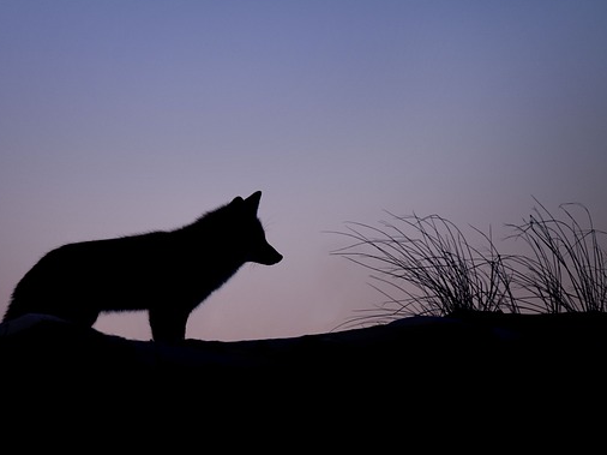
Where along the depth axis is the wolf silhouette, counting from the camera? 8.8 ft
